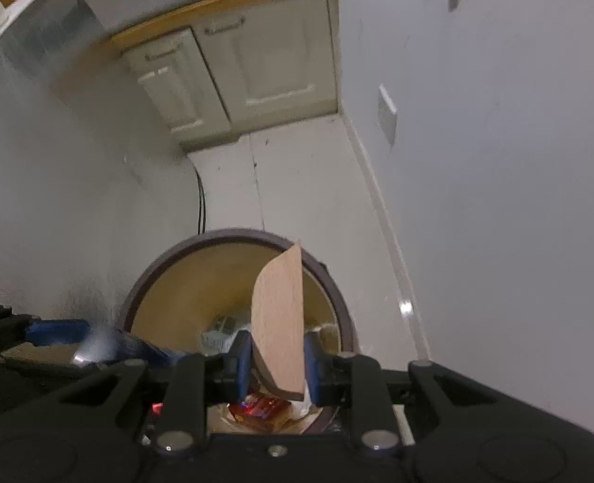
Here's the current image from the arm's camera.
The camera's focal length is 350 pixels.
1. Compare the depth of the spot at (111,28) and the spot at (471,243); which is closer to the camera? Reply in plain English.
the spot at (471,243)
2. How far away does the spot at (147,21) sit from the point where this was shot? Roughly is fine. Reply in plain English.
About 0.66 metres from the camera.
3. Depth reading at the spot at (158,142)? Roughly is fine. Reply in plain English.
Close to 0.79 metres.
4. what depth is the spot at (74,339) at
Roughly is fine. Reply in plain English.
0.21 metres, roughly.
